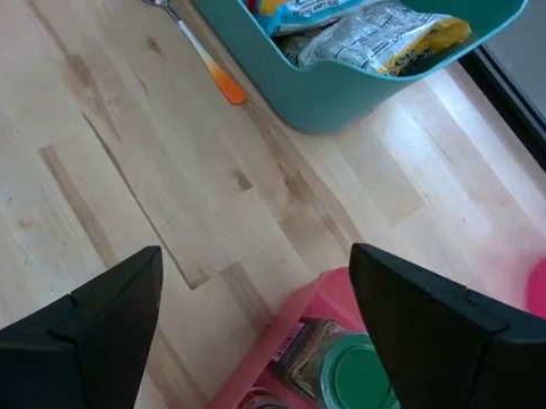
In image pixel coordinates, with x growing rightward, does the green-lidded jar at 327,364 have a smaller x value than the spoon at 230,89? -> no
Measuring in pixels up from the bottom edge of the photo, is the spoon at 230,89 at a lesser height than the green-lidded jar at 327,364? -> no
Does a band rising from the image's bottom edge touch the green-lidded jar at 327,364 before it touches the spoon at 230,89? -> yes
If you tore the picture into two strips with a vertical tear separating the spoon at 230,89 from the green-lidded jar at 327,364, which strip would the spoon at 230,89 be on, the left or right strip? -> left
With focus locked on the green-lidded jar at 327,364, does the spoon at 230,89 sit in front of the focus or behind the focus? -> behind the focus
